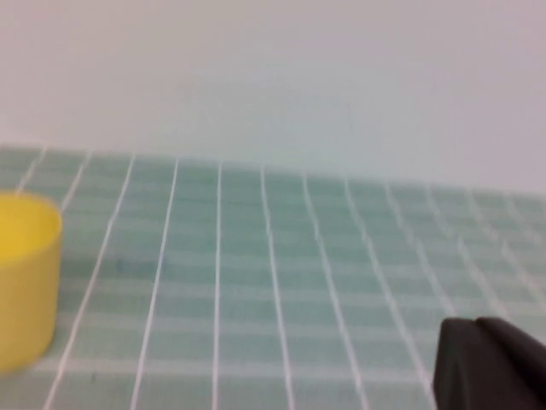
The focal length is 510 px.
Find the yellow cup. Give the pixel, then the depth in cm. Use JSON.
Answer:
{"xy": [26, 277], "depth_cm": 28.8}

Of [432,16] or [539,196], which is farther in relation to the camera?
[539,196]

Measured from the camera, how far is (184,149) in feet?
1.966

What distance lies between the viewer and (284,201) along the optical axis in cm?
55.5

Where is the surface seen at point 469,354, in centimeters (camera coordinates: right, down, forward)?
(3.7, 2.6, 9.4)

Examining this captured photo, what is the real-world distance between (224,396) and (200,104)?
0.345 metres

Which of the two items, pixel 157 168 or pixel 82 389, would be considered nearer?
pixel 82 389

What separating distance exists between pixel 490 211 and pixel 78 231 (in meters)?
0.448

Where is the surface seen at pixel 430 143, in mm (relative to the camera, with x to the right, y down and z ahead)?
(195, -81, 616)

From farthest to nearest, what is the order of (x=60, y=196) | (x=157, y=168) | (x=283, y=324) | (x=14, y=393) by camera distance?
(x=157, y=168) → (x=60, y=196) → (x=283, y=324) → (x=14, y=393)

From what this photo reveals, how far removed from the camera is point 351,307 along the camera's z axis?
1.380ft

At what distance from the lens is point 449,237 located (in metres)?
0.539

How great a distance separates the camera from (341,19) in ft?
1.776

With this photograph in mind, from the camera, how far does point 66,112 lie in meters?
0.570

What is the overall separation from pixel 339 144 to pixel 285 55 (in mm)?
122

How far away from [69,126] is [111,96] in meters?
0.060

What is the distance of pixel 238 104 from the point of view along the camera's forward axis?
577mm

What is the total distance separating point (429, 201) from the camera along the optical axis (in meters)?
0.601
